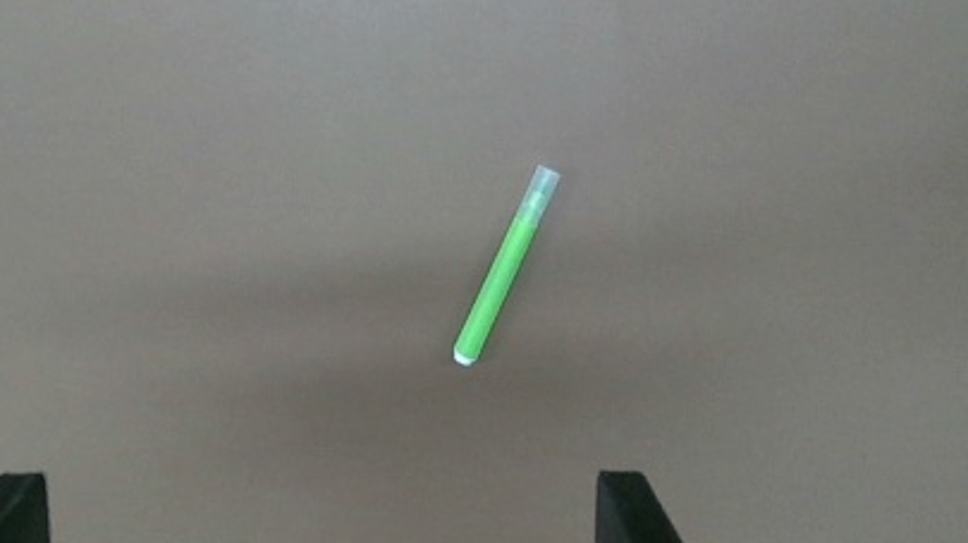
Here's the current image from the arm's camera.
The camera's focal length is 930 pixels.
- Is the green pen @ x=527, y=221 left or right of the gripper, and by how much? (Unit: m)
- Right by 0.10 m
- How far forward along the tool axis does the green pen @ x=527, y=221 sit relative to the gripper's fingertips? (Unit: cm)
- ~40 cm
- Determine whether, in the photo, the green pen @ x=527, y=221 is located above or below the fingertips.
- Above
